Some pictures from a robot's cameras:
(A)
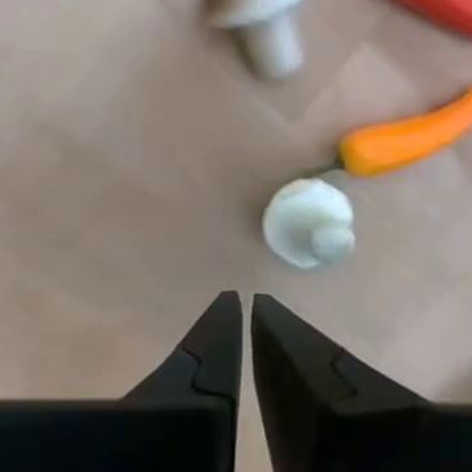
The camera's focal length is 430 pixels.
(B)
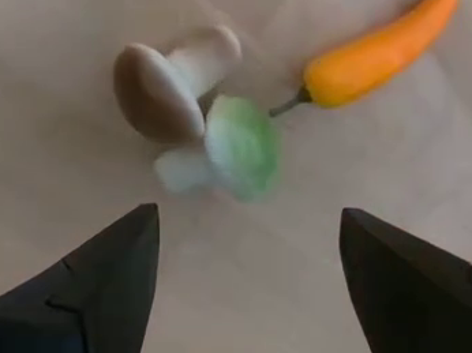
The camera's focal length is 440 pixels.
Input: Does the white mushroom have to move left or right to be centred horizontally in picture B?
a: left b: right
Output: b
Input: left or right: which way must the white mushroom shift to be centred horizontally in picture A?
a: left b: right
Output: a
